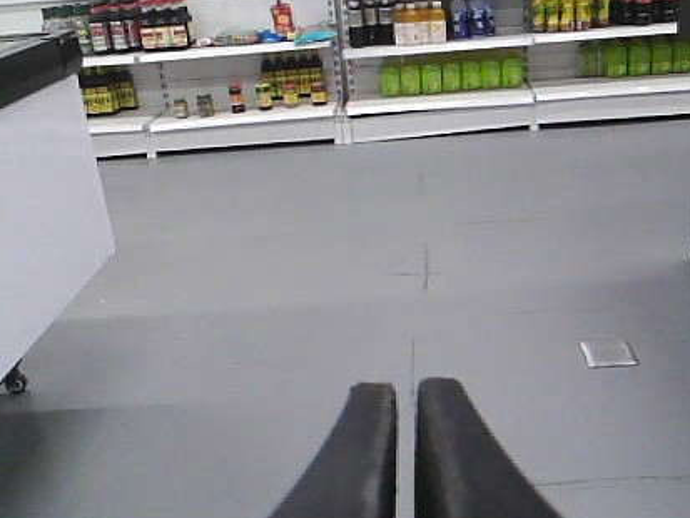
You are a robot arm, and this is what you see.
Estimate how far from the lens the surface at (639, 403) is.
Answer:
175 cm.
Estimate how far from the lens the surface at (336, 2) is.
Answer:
406 cm.
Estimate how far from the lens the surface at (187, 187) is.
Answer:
355 cm.
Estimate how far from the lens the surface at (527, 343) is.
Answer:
203 cm.
